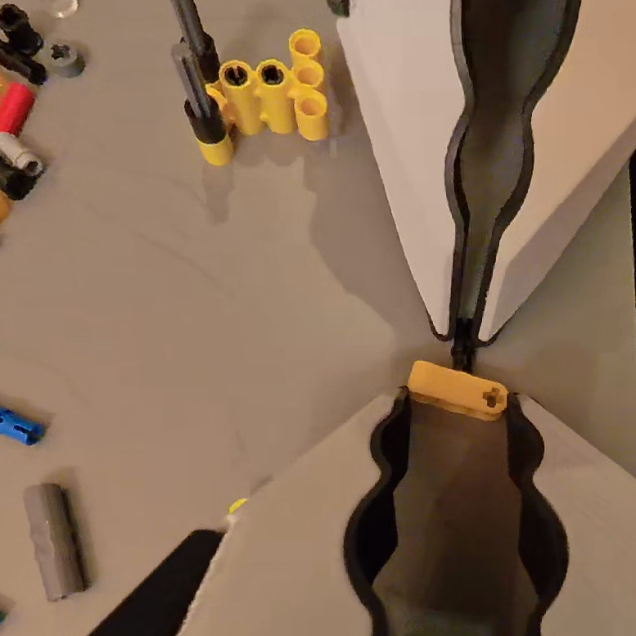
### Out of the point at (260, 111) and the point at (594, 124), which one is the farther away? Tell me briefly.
the point at (260, 111)

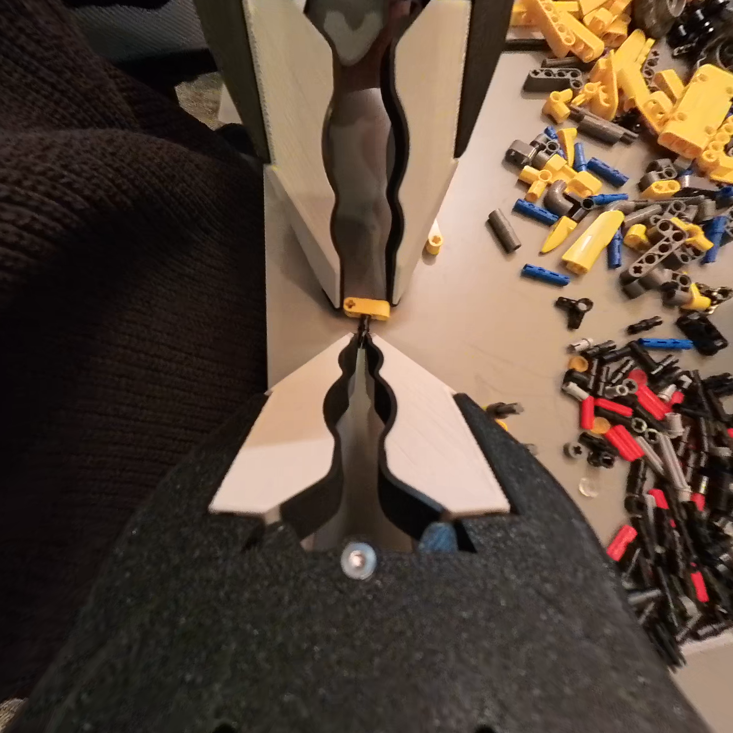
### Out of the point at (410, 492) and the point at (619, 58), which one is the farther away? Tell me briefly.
the point at (619, 58)

